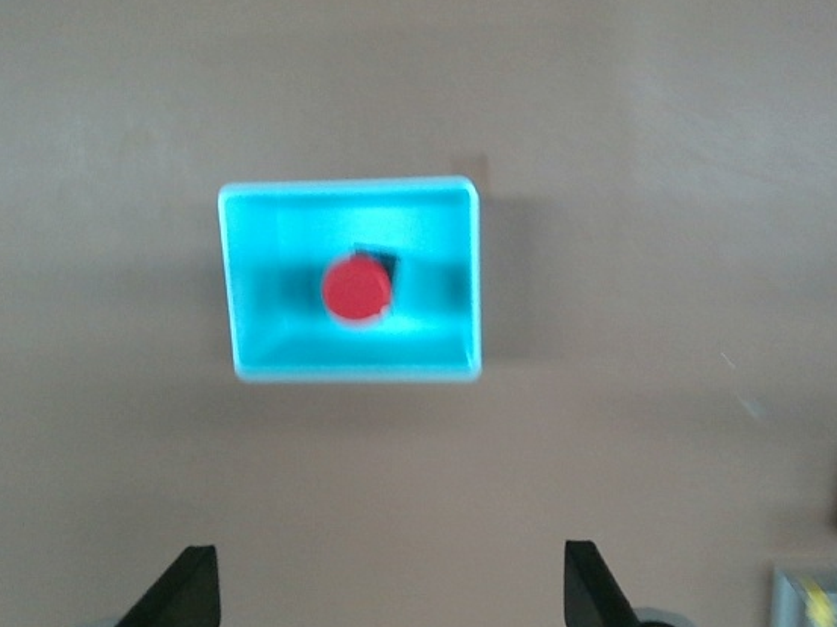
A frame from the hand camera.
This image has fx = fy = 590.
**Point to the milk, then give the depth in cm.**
No milk in this image.

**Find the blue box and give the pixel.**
(442, 276)

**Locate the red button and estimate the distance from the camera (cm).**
(354, 286), 32.2 cm

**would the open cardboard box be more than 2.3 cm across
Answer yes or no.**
Not found.

